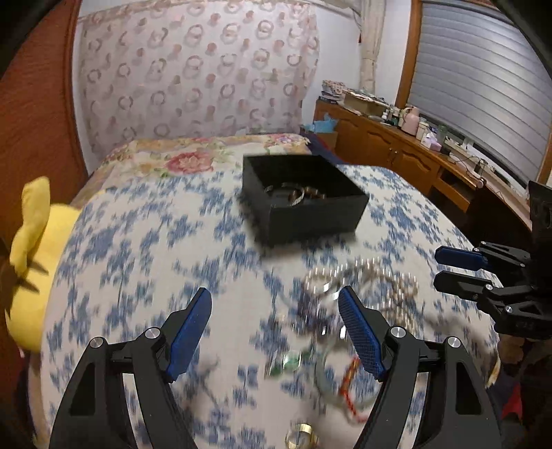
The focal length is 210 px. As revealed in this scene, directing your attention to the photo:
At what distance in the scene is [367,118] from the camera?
4.734 feet

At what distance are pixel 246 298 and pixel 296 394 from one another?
0.319 feet

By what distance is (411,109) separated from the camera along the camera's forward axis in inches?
48.13

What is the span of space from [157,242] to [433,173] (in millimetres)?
1472

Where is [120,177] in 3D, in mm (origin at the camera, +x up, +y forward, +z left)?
(274, 782, 732)

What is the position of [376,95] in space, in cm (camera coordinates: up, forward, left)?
(142.4, 165.1, -103.4)

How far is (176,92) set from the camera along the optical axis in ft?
4.687

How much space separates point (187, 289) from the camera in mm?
187

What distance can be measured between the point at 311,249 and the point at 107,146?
7.305ft

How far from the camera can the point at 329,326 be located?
0.575 ft

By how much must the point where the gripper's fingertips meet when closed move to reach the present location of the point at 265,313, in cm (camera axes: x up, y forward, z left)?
(-3.5, 5.0, 0.9)

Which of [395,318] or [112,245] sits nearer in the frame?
[395,318]

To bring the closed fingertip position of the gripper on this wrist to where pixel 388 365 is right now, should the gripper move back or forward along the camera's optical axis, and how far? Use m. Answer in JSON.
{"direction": "back", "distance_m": 0.072}

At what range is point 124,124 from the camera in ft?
4.565

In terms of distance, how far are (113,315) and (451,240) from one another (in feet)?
1.693

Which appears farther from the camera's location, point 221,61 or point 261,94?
point 261,94

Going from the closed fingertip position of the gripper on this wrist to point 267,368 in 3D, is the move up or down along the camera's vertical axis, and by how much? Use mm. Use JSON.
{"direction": "down", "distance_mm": 70}

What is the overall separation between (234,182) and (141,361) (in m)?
0.310

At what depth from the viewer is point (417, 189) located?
3.908ft

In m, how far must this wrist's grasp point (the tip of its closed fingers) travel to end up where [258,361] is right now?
0.069

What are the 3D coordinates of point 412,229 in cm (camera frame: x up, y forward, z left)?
(1.0, 30.4, -22.9)

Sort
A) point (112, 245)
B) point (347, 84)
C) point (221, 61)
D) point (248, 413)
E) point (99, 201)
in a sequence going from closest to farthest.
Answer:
1. point (248, 413)
2. point (112, 245)
3. point (99, 201)
4. point (221, 61)
5. point (347, 84)

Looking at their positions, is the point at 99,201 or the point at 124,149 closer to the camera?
the point at 99,201

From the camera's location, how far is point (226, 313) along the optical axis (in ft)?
0.573

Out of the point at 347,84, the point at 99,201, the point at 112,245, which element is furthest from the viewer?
the point at 347,84

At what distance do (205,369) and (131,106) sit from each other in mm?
2127

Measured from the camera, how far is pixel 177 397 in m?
0.113
